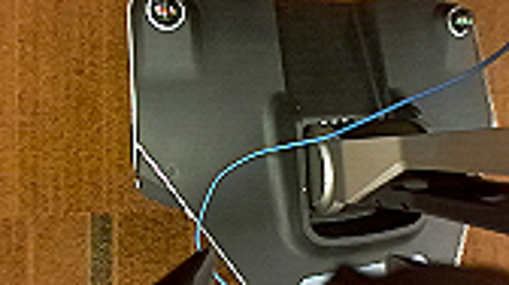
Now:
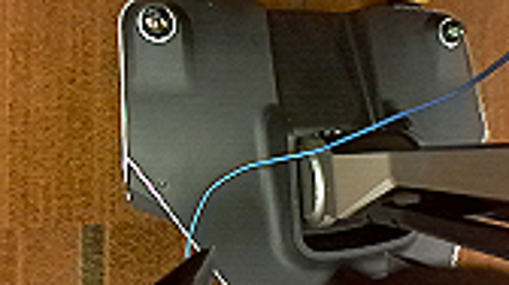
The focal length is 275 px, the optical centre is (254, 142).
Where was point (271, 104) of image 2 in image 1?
[279, 92]
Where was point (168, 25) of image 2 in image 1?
[177, 13]
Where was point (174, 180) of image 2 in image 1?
[183, 167]
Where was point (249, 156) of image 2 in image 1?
[258, 143]
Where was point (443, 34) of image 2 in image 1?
[452, 23]
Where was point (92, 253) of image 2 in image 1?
[101, 241]
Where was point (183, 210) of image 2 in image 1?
[192, 196]
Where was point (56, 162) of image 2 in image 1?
[65, 153]
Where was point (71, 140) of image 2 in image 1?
[79, 131]
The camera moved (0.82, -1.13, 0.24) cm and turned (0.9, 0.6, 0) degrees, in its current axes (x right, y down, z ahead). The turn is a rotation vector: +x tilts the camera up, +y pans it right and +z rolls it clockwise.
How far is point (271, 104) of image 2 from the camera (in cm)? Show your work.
Match in image 1: (279, 92)
Lens distortion: small
Corrected for the turn = (279, 92) rotated by (-0.9, -0.6, 0) degrees = (276, 96)
Disparity in y = 96 - 104 = -8 px, too small to triangulate
Depth by eye: about 42.6 cm
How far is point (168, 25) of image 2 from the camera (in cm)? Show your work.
Match in image 1: (177, 13)
Lens distortion: small
Corrected for the turn = (177, 13) rotated by (-0.9, -0.6, 0) degrees = (174, 18)
Disparity in y = 18 - 25 = -7 px, too small to triangulate
Depth by eye: about 40.2 cm
